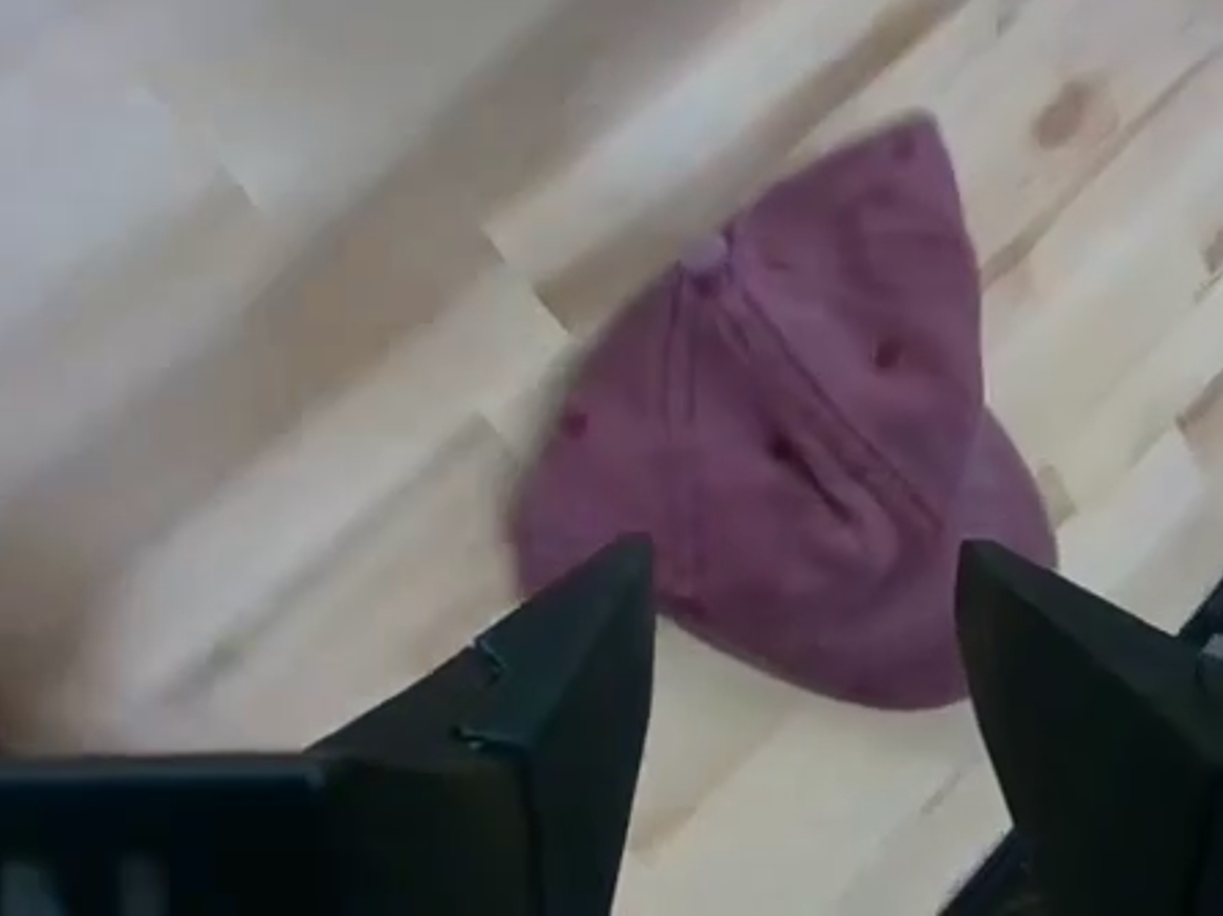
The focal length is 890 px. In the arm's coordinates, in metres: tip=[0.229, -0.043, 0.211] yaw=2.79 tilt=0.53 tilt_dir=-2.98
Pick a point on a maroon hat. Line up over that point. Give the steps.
Maroon hat: at (780, 437)
Where the gripper would land: (490, 432)
Gap right in the image ≈ 0.081 m
Gap up in the image ≈ -0.001 m
Image right, in the arm's axes = (cos(yaw), sin(yaw)) = (cos(2.79), sin(2.79)) = (-0.939, 0.344)
Image up, in the arm's axes = (-sin(yaw), cos(yaw)) = (-0.344, -0.939)
Move = gap right * image right + gap up * image up = 0.081 * (-0.939, 0.344) + (-0.001) * (-0.344, -0.939) = (-0.076, 0.029) m
New position = tip + move = (0.229, -0.043) + (-0.076, 0.029) = (0.153, -0.014) m
Length of the move = sqrt((-0.076)^2 + 0.029^2) = 0.081 m
Lined up before the move (within 0.02 m)? 0.081 >= 0.02, so no
